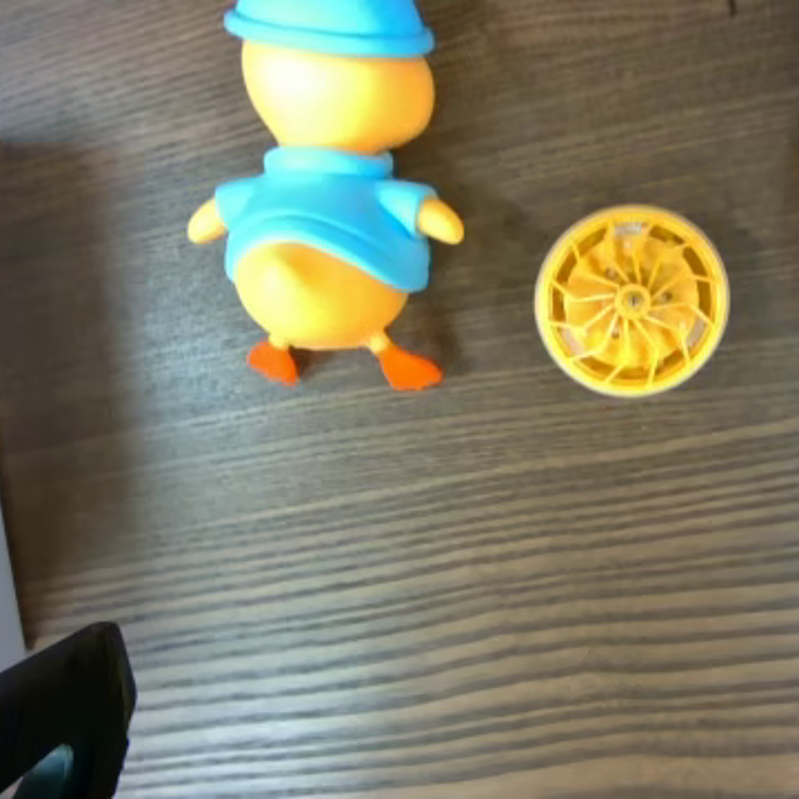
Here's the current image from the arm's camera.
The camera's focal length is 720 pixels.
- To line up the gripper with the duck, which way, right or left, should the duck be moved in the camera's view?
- Right.
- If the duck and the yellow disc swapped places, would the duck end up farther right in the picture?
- Yes.
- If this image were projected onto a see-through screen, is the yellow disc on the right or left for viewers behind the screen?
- Left.
